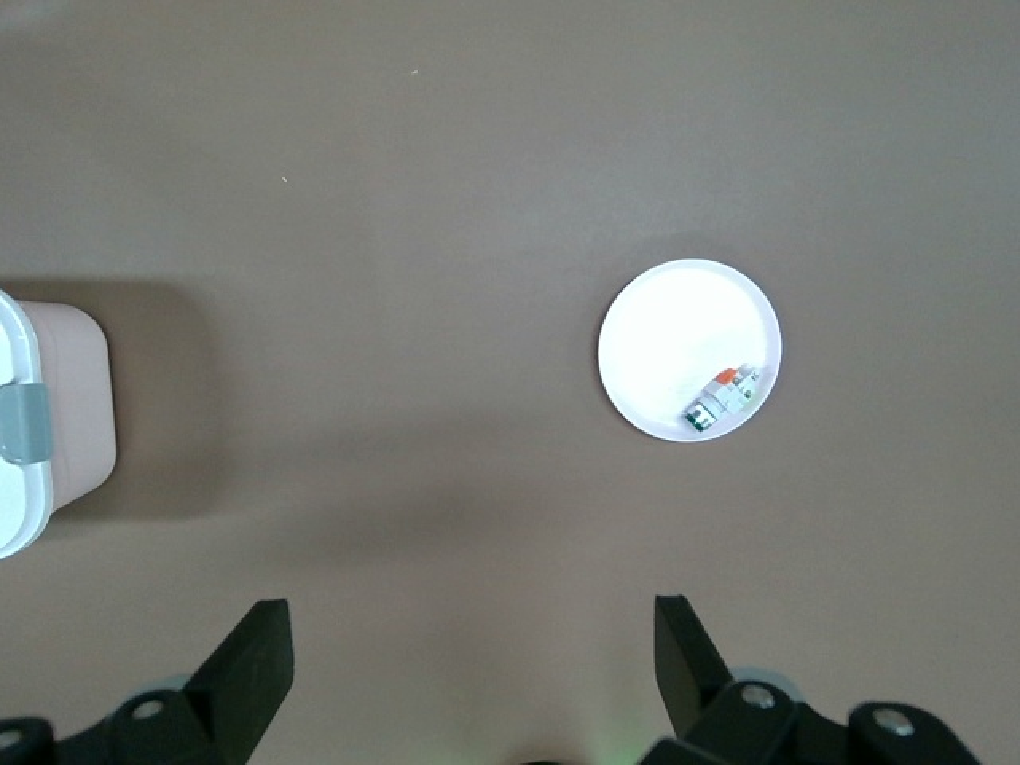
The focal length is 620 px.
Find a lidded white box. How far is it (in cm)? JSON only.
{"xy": [40, 421], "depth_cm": 50.0}
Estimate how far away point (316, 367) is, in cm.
64.1
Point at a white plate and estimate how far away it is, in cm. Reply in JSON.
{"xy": [670, 327], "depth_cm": 62.7}
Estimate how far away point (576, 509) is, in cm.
65.7
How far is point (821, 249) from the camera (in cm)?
62.1
